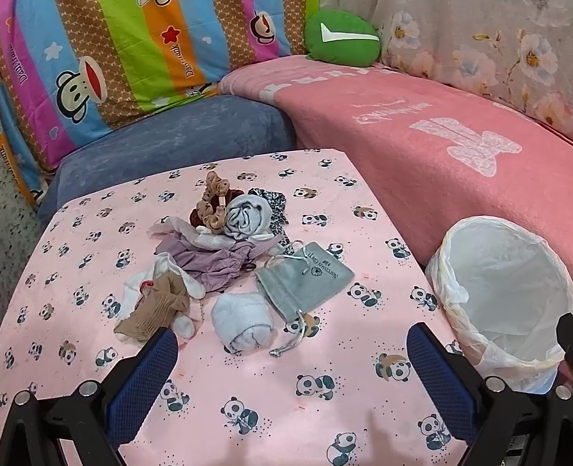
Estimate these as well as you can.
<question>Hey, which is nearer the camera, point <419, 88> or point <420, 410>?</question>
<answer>point <420, 410></answer>
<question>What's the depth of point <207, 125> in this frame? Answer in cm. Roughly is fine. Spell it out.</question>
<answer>seventy-four centimetres</answer>
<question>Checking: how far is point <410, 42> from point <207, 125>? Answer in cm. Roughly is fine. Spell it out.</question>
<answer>eighty-eight centimetres</answer>
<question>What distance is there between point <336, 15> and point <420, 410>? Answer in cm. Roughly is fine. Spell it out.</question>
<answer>one hundred thirty-nine centimetres</answer>
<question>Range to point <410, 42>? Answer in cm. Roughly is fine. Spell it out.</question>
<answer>eighty-eight centimetres</answer>
